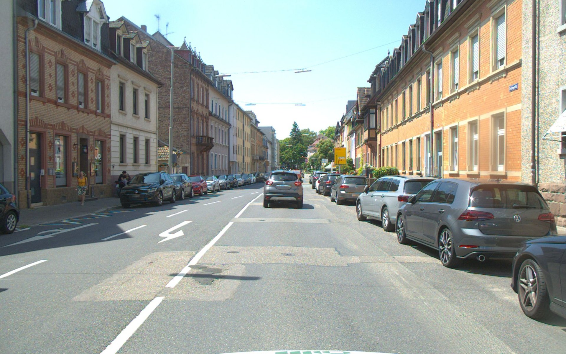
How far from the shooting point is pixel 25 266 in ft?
26.5

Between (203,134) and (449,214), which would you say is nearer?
(449,214)

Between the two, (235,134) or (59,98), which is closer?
(59,98)

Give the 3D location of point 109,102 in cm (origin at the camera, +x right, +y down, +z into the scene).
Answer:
(-1077, -411, 2873)

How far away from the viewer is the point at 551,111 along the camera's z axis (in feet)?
42.1

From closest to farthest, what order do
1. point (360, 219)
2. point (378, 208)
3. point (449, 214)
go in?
1. point (449, 214)
2. point (378, 208)
3. point (360, 219)

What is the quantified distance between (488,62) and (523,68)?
291 cm

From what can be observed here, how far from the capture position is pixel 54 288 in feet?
20.6

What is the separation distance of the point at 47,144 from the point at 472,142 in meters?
18.6

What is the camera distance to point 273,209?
1902 cm

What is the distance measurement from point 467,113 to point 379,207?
8096 mm

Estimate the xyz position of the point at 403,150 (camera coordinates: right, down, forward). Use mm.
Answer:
(8091, -1553, 33184)

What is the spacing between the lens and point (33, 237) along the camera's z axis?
468 inches

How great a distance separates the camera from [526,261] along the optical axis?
18.1 feet

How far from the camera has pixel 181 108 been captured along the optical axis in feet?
157

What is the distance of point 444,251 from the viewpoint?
26.9ft

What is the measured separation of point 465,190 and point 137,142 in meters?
29.4

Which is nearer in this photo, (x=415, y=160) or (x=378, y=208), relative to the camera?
(x=378, y=208)

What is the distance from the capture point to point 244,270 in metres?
7.32

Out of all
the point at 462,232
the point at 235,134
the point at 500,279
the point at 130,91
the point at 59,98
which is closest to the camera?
the point at 500,279

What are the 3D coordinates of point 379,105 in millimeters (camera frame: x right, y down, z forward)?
(8758, -6227, 45570)

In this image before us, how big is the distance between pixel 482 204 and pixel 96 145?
24208mm

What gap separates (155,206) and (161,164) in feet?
63.1
